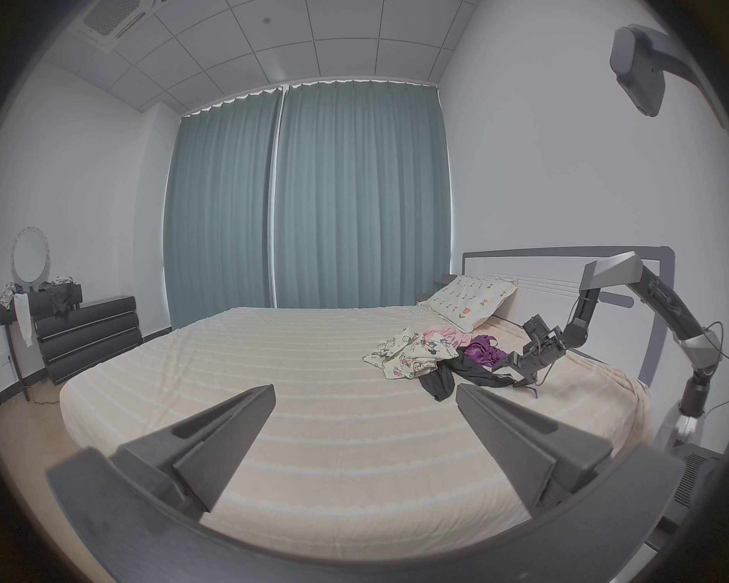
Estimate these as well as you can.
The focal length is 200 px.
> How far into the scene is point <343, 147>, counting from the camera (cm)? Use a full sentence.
The z-distance from the camera to point <343, 147> is 172 centimetres.
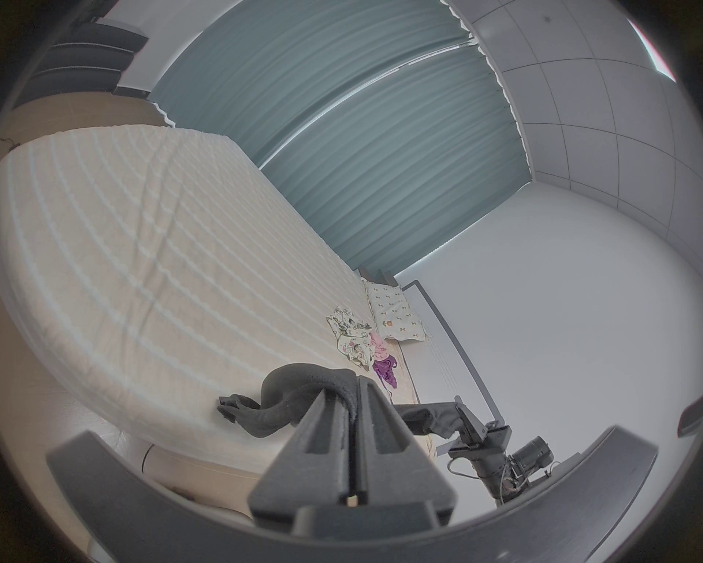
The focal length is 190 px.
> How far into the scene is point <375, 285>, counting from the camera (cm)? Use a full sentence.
The z-distance from the camera to point <375, 285> is 178 centimetres.
